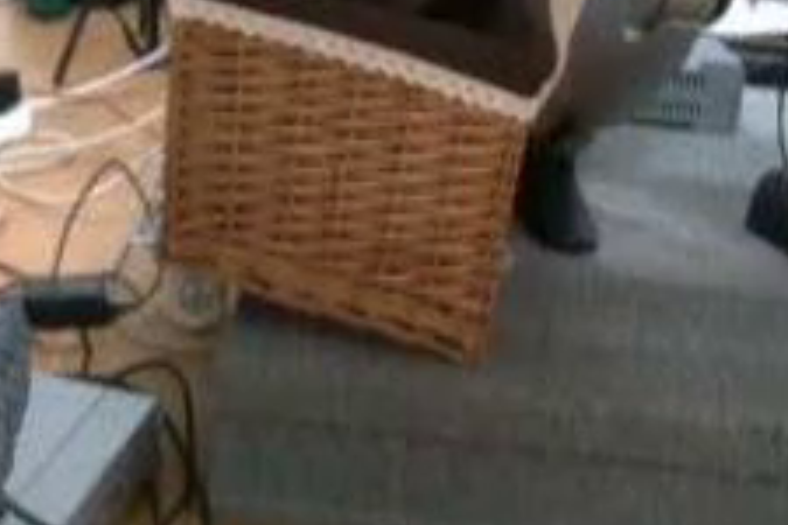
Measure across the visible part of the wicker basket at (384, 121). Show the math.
Actual size ≈ 28.6 cm
Opposite edges: (169, 66), (518, 155)
Apparent size = √((518 − 169)² + (155 − 66)²) = 360 px
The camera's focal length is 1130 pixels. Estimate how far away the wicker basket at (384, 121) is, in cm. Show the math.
Distance from the camera = focal length × actual size / apparent size = 1130 × 28.6 / 360 = 89.8 cm
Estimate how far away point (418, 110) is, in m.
0.897
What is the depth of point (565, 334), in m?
1.019
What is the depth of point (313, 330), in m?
0.966
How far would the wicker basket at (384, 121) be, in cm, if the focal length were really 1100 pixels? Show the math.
Distance from the camera = focal length × actual size / apparent size = 1100 × 28.6 / 360 = 87.4 cm
